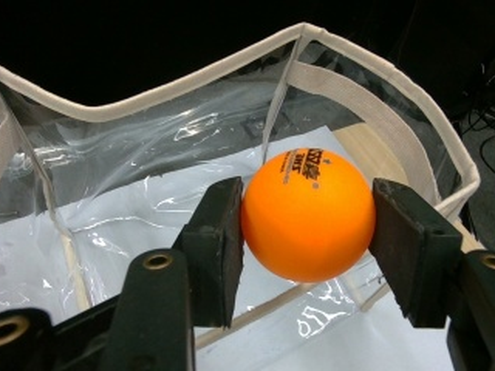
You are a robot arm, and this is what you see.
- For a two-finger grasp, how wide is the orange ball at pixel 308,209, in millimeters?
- 33 mm.
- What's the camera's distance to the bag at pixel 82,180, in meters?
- 0.30 m.
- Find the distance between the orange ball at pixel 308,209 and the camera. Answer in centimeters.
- 7 cm.
